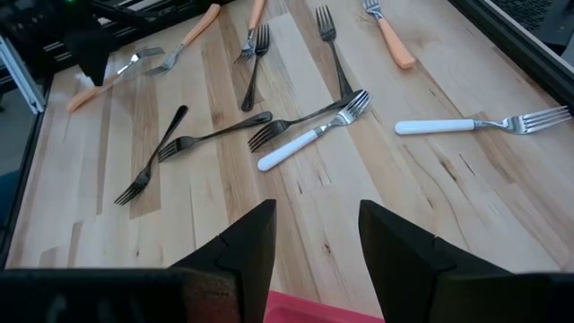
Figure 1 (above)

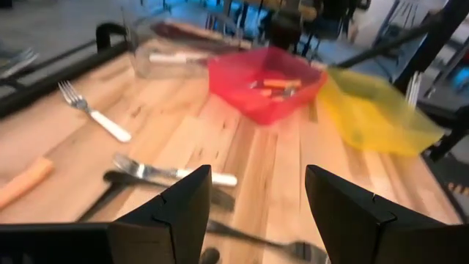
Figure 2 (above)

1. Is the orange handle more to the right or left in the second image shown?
left
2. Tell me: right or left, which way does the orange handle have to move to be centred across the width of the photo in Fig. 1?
left
